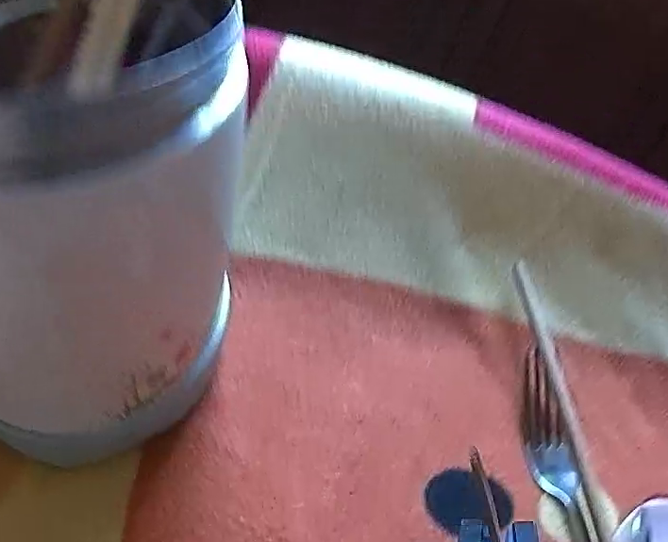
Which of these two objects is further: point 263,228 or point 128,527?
point 263,228

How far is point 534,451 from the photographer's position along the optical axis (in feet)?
0.715

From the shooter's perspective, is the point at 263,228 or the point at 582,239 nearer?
the point at 263,228

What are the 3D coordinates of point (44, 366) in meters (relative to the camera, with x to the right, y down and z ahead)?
(-0.074, 0.019, 0.134)

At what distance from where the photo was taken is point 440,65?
3.031 feet

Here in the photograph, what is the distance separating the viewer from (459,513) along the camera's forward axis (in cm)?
19.3

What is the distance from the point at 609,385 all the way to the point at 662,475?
0.051 meters

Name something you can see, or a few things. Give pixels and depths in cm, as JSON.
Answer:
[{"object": "white canister", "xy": [66, 239], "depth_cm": 10.9}, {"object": "gold fork", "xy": [486, 480], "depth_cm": 20.2}, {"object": "steel fork", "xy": [552, 447], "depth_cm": 21.9}, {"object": "orange blanket", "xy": [330, 400], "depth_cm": 21.0}, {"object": "long chopstick", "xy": [547, 353], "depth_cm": 22.8}]

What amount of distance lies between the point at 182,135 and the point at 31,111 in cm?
3.3

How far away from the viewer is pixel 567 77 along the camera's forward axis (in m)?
0.886

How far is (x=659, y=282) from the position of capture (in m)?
0.269

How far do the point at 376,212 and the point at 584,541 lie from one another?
0.528 ft

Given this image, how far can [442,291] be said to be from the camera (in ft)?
0.813

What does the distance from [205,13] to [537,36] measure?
0.858 meters

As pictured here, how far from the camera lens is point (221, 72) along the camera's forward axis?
4.67 inches

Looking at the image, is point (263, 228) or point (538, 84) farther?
point (538, 84)

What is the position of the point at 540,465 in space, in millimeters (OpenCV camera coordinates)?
(82, 78, 214)

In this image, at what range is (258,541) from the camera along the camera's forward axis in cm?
17.1
